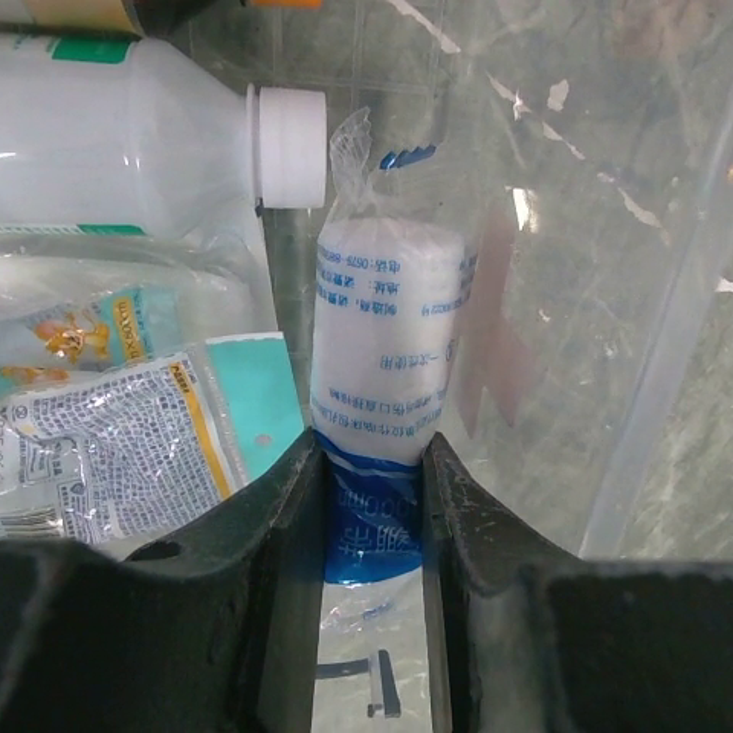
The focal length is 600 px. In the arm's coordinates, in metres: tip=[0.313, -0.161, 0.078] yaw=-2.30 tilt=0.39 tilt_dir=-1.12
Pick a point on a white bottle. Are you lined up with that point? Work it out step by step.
White bottle: at (51, 136)
Spot straight below the gripper: (409, 445)
Offset right in the image ≈ -0.074 m
Offset up in the image ≈ 0.072 m
Image right, in the arm's axes = (cos(yaw), sin(yaw)) = (cos(-2.30), sin(-2.30)) = (-0.666, -0.746)
Image up, in the arm's axes = (-sin(yaw), cos(yaw)) = (0.746, -0.666)
Move = offset right × image right + offset up × image up = -0.074 × (-0.666, -0.746) + 0.072 × (0.746, -0.666) = (0.103, 0.007) m
Goal = tip + move = (0.313, -0.161) + (0.103, 0.007) = (0.416, -0.154) m
Length of the move = √(0.103² + 0.007²) = 0.103 m
Lined up (within 0.02 m)? 0.103 ≥ 0.02, so no
